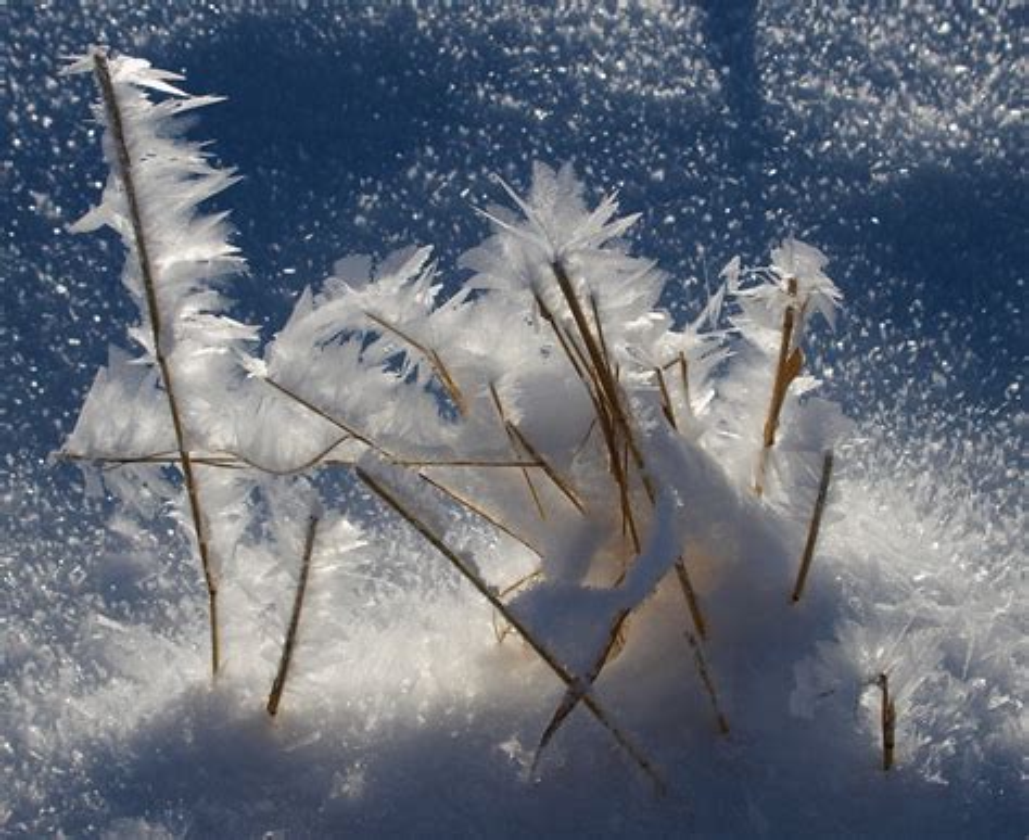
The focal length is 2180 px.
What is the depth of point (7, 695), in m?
0.77
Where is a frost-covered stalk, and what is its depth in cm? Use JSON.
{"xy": [163, 289], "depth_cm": 70.0}
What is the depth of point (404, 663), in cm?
75.8
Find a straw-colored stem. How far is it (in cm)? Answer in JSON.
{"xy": [159, 346], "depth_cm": 70.2}
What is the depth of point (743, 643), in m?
0.73
